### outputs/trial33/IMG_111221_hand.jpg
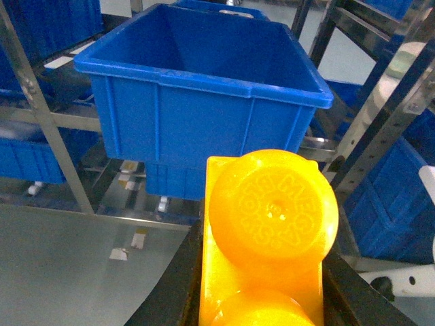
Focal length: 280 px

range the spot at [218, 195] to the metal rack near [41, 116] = 64.6 centimetres
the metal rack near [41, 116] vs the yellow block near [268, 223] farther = the metal rack
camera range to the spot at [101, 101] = 39.7 centimetres
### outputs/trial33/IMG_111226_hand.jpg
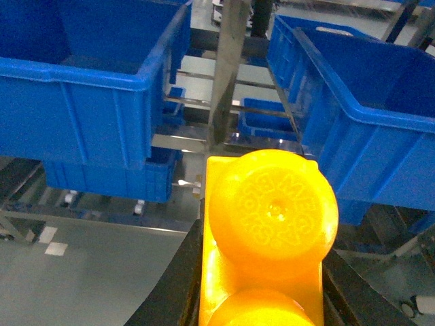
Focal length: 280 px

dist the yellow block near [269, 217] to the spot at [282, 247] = 0.8 centimetres
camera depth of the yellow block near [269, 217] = 6.5 centimetres
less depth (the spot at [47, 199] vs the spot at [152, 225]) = the spot at [152, 225]
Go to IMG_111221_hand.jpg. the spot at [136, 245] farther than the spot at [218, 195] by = 102.7 centimetres
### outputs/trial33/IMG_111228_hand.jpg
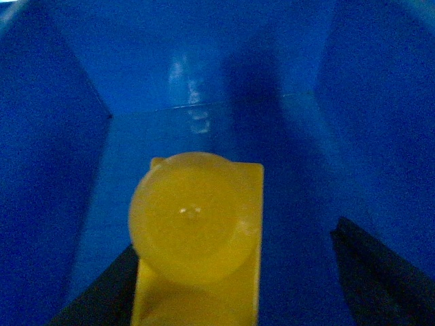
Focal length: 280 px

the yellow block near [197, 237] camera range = 6.5 centimetres
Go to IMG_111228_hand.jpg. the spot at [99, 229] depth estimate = 29.8 centimetres
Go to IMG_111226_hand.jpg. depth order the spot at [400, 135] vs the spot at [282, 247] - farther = the spot at [400, 135]
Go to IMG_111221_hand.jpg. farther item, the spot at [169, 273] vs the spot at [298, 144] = the spot at [298, 144]
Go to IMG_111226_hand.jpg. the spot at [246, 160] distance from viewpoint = 6.7 centimetres
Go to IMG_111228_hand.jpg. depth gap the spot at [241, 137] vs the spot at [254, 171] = 27.9 centimetres
